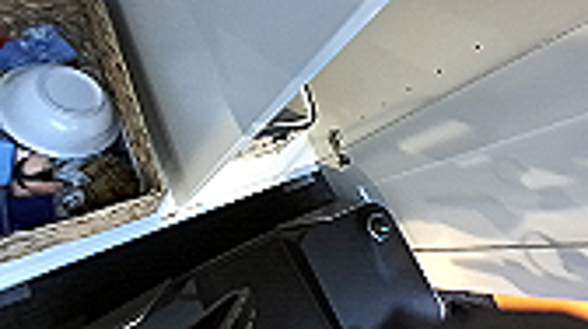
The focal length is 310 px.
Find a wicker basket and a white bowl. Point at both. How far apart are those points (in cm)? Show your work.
Wicker basket: pixel (131, 113), depth ≈ 52.2 cm
White bowl: pixel (57, 110), depth ≈ 51.2 cm
Difference in the image plane ≈ 11.7 cm
Depth difference = 52.2 - 51.2 = 1.0 cm
Straight-line distance = sqrt(difference in the image plane^2 + depth difference^2) = sqrt(11.7^2 + 1.0^2) = 11.7 cm
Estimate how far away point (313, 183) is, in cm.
93.1
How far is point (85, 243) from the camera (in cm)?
58.6
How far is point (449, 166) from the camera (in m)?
0.576
